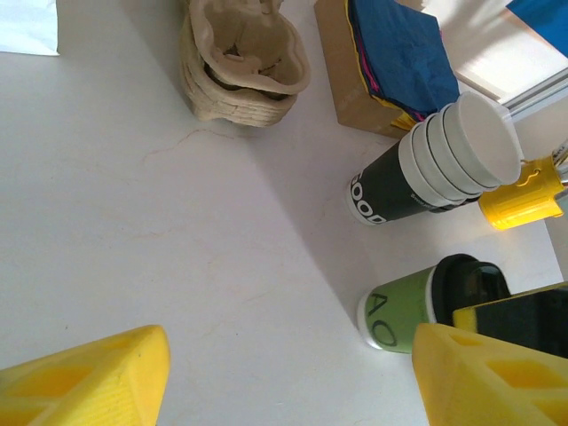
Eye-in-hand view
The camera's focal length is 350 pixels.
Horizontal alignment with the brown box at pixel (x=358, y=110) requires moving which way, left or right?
Horizontally, the brown box at pixel (x=358, y=110) is offset from the gripper to the right.
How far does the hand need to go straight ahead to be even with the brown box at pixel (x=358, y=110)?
Counting only the direction the gripper points, the brown box at pixel (x=358, y=110) is ahead of the jaw tips by 36.9 cm.
